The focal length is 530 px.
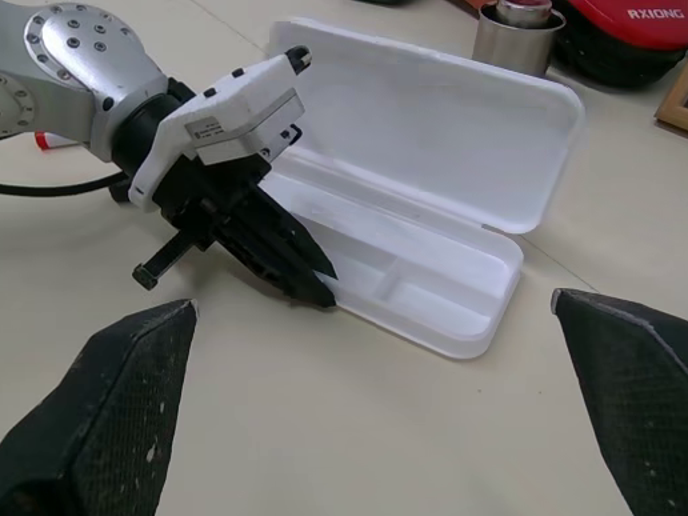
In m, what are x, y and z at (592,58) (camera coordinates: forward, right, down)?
(0.513, 0.242, -0.194)

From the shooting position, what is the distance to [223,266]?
1.010 ft

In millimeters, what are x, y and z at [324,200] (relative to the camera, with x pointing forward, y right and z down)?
(361, -13, -39)

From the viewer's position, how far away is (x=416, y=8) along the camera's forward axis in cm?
66.8

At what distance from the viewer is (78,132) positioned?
0.876ft

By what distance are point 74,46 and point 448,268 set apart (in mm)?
235

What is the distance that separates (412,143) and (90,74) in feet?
0.610

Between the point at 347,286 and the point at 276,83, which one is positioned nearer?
the point at 276,83

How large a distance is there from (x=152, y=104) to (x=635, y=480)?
25.8cm

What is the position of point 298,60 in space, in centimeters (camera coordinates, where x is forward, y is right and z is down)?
(24.8, -2.2, -9.4)

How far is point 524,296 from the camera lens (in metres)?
0.310

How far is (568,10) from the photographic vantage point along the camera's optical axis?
50.5 centimetres

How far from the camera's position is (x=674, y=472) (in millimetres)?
69

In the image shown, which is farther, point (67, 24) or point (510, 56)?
point (510, 56)

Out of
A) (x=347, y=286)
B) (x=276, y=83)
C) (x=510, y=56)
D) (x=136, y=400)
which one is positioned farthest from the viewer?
(x=510, y=56)

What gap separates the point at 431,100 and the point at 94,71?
0.183 meters

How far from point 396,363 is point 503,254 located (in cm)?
10.7

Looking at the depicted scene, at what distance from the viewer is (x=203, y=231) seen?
0.893 ft

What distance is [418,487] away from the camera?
223 millimetres

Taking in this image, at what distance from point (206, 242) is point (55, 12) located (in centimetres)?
13.9

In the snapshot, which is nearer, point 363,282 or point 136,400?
point 136,400

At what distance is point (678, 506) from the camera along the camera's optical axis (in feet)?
0.223

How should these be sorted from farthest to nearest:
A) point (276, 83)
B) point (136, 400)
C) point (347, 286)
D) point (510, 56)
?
point (510, 56), point (347, 286), point (276, 83), point (136, 400)
